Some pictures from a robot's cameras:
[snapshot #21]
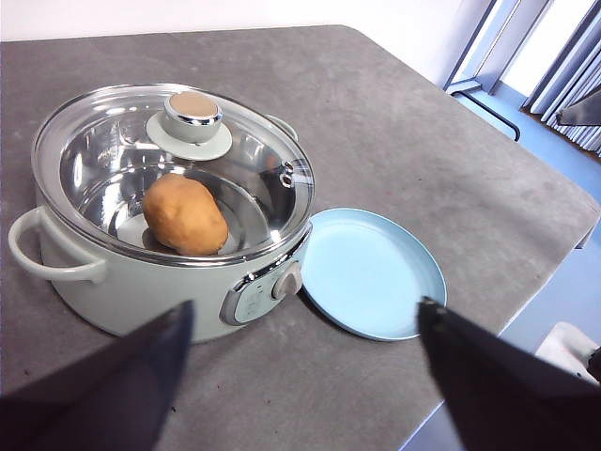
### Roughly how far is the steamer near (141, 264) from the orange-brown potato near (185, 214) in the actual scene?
approx 8.5cm

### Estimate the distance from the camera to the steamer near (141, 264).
30.9cm, roughly.

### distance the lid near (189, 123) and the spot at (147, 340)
~26.7cm

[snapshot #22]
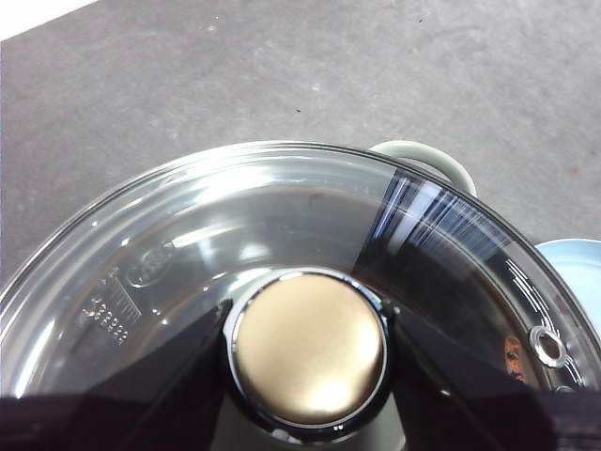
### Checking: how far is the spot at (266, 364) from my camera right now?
Looks like 10.2cm.

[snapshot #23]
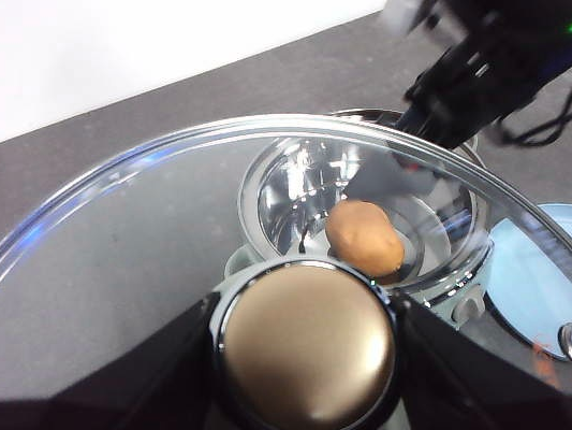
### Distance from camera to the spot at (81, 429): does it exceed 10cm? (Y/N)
N.

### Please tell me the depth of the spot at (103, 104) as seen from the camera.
The depth is 82.5cm.

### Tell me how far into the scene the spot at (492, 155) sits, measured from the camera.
Around 65.7cm.

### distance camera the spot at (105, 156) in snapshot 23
It's 74.8cm away.

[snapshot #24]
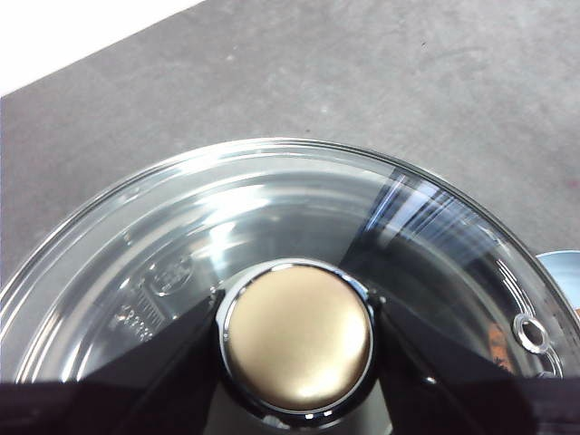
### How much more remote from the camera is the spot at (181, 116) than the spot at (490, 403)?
39.3cm.

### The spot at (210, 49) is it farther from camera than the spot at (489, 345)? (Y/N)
Y.

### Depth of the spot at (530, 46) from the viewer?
It's about 53.4cm away.

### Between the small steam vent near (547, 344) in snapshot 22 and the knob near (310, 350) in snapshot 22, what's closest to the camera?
The knob is closer.

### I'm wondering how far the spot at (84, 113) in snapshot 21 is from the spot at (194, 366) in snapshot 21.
Around 25.7cm, point to point.

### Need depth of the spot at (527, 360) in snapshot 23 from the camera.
Maybe 46.6cm.

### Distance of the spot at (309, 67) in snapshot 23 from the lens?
It's about 82.8cm away.

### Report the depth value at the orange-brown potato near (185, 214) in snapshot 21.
About 38.4cm from the camera.

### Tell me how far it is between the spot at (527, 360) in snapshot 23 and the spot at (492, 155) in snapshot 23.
~29.7cm

